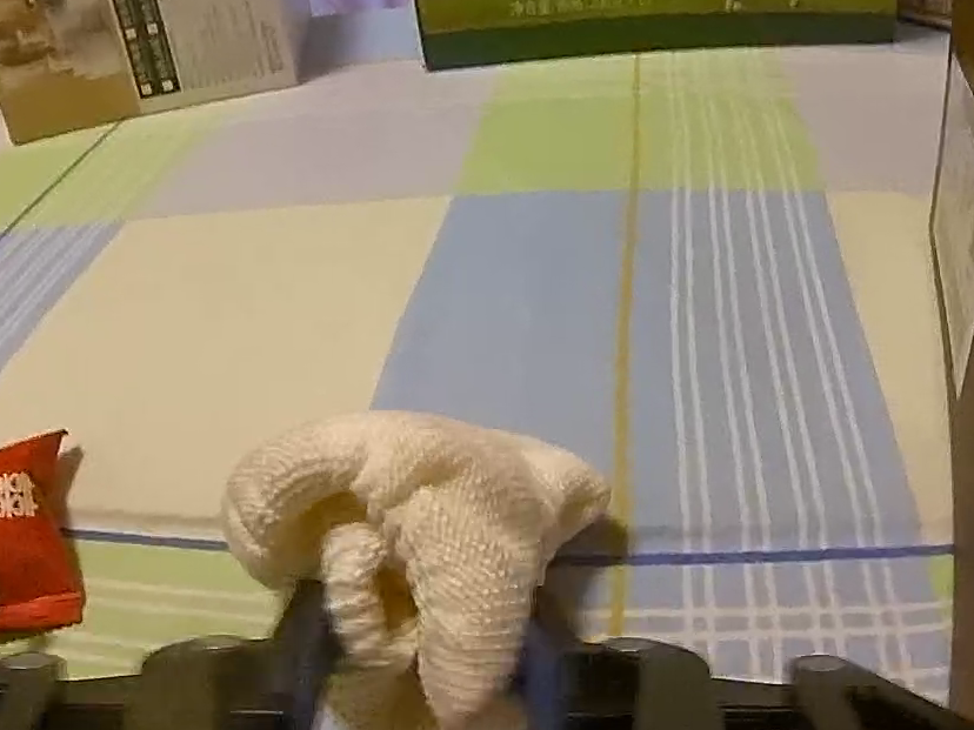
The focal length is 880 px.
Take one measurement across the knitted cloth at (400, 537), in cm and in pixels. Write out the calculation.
Physical size ≈ 5.0 cm
Opposite edges: (334, 709), (446, 418)
Size in the image = √((446 − 334)² + (709 − 418)²) = 312 px
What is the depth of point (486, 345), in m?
0.267
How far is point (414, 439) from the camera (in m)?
0.133
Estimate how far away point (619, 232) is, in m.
0.307
